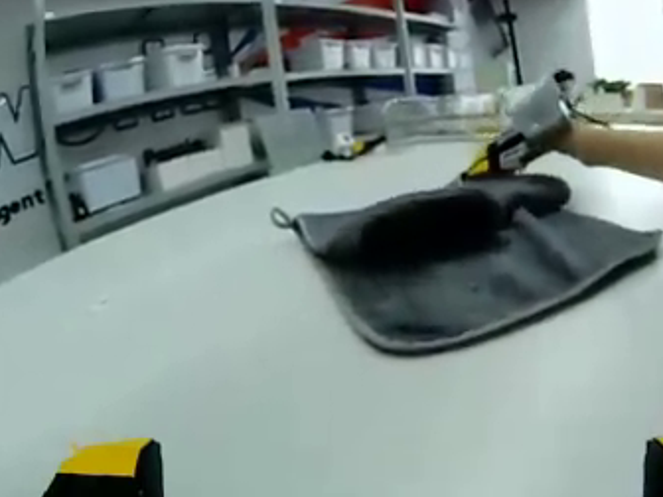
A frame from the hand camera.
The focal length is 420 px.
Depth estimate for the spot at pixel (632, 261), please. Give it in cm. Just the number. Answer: 31
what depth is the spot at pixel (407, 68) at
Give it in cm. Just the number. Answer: 342
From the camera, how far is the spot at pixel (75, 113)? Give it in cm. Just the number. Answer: 176
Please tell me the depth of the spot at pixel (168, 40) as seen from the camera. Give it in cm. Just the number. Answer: 258
